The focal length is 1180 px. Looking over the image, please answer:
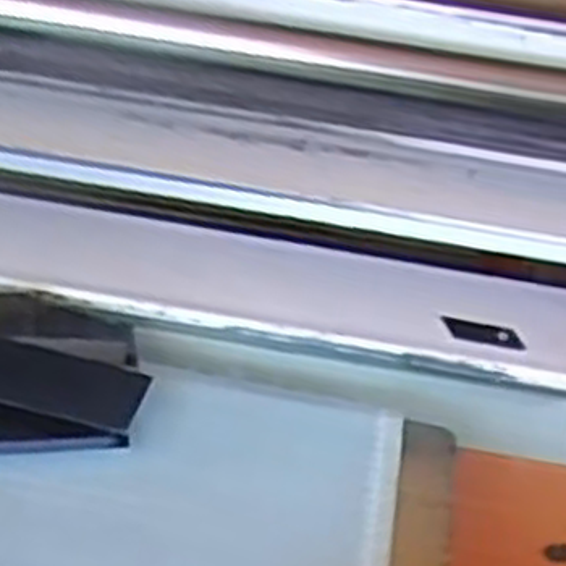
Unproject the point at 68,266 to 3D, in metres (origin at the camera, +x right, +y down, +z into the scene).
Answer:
(-0.127, -0.010, 0.701)

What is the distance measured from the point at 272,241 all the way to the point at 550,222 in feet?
0.619

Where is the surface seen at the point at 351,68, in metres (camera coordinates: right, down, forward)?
(0.033, -0.103, 0.576)

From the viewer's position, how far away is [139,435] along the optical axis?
607 millimetres

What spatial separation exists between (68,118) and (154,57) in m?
0.061

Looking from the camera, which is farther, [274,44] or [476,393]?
[476,393]

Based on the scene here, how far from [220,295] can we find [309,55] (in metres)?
0.168

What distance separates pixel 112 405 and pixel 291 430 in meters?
0.096

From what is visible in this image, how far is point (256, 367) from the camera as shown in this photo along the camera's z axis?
674mm

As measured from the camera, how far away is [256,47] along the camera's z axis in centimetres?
58.0

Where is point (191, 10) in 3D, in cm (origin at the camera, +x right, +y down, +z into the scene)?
(-4.6, -13.5, 60.0)

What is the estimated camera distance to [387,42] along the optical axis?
1.899ft

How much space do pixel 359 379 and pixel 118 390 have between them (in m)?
0.142

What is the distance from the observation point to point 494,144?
58.9cm

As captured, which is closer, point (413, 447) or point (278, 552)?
point (278, 552)

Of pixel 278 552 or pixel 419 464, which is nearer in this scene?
pixel 278 552

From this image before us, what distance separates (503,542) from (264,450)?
226mm

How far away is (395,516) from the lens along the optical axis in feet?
1.936

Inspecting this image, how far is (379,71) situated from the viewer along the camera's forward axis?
0.574 metres

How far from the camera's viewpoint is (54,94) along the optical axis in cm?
60.4

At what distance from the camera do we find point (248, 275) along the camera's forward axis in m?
0.707
